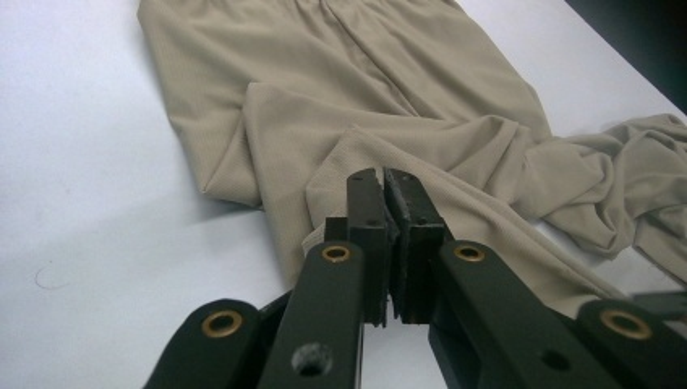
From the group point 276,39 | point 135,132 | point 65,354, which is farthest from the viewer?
point 276,39

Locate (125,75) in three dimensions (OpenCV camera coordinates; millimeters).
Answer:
(-120, -66, 192)

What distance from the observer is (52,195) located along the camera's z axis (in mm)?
153

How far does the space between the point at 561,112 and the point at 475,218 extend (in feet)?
0.667

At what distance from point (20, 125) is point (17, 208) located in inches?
1.70

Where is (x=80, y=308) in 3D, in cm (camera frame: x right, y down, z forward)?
(-10.4, 4.5, 13.7)

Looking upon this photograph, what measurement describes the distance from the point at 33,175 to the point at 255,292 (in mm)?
110

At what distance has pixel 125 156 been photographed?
0.171 m

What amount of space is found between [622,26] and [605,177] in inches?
14.01

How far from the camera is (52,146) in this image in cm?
16.2

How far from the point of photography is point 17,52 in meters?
0.179

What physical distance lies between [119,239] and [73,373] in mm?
53

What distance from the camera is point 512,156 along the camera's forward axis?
0.736 ft

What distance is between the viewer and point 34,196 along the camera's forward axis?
15.0 centimetres

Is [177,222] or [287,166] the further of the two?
[287,166]

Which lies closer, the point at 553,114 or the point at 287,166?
the point at 287,166

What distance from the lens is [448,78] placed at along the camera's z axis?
27.8 cm

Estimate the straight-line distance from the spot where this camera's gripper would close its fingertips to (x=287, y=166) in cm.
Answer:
8.8

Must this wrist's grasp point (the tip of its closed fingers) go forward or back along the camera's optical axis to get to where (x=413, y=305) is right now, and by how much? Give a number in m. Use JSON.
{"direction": "back", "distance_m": 0.027}

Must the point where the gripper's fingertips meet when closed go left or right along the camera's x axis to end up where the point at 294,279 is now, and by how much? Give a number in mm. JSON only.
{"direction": "left", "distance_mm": 33}

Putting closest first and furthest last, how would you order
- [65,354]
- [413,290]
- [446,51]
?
1. [413,290]
2. [65,354]
3. [446,51]

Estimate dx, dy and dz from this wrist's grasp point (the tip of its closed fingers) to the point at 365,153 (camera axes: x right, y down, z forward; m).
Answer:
(0.002, -0.025, 0.081)

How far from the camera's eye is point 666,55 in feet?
1.489

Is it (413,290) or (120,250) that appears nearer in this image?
(413,290)

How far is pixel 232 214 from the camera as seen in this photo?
17.5 centimetres

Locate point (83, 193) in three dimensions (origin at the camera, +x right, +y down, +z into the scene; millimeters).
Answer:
(-117, 0, 157)

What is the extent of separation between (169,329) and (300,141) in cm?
11.2
